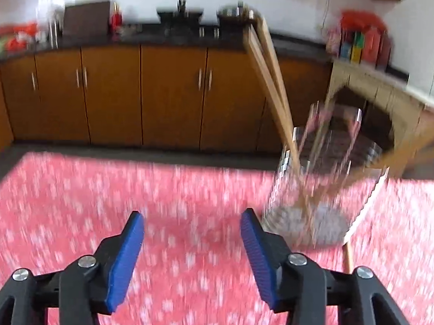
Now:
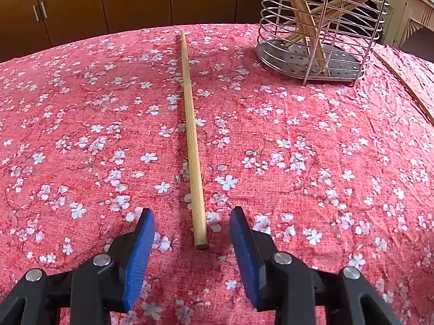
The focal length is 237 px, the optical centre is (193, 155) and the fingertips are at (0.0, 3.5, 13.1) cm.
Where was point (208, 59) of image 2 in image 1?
[223, 223]
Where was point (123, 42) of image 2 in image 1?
[157, 183]
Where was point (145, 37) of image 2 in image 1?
[175, 183]
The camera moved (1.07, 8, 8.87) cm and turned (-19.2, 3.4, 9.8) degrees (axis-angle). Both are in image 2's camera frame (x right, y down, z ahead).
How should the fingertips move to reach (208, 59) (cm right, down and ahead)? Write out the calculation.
In image 1: (223, 223)
Lens distortion: too large to triangulate
Depth ≈ 23.7 cm
Right of the camera ≈ 1.7 cm
Down from the camera ≈ -10.2 cm
Offset = (right, down, depth) − fingertips = (1.7, -10.2, 23.7) − (0.0, 3.5, 13.1) = (1.7, -13.7, 10.6) cm
Would closing now pinch that exact spot? no
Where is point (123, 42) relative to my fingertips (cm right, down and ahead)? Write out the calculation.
In image 1: (157, 183)
Lens distortion: too large to triangulate
Depth ≈ 27.6 cm
Right of the camera ≈ -9.1 cm
Down from the camera ≈ -15.0 cm
Offset = (right, down, depth) − fingertips = (-9.1, -15.0, 27.6) − (0.0, 3.5, 13.1) = (-9.1, -18.5, 14.5) cm
Would closing now pinch that exact spot? no
